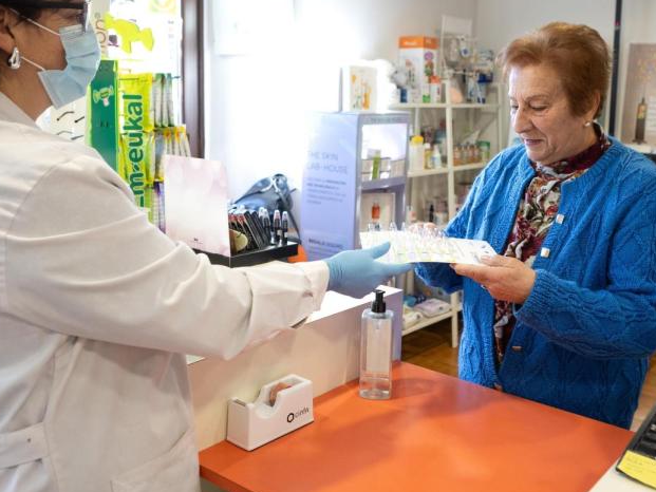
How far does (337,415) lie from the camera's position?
1.33 meters

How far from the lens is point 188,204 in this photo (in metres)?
1.34

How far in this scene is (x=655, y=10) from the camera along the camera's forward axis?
3.69 m

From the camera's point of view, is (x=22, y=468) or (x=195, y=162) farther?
(x=195, y=162)

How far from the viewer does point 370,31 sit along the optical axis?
3.69 metres

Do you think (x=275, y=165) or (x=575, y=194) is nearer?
(x=575, y=194)

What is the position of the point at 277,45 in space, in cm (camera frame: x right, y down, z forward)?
(-24, -97, 348)

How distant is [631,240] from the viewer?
4.43 feet

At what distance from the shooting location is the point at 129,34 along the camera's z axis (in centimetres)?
243

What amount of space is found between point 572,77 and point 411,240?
486mm

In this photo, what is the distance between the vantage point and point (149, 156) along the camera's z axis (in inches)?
112

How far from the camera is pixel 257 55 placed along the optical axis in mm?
3553

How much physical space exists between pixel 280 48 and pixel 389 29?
2.26 ft

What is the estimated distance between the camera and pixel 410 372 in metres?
1.52

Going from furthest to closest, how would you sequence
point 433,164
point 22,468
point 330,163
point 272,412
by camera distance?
point 433,164
point 330,163
point 272,412
point 22,468

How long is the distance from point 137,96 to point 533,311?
5.76 feet

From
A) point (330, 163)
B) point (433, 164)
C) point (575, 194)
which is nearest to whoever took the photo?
point (575, 194)

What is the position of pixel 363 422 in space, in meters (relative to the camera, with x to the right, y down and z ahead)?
(0.07, 0.32, 1.29)

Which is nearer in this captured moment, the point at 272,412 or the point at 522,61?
the point at 272,412

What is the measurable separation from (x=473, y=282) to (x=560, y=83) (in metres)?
0.48

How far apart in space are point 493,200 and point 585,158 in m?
0.23

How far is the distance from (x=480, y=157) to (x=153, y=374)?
142 inches

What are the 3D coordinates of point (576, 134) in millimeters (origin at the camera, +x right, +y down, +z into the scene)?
(531, -238, 1492)
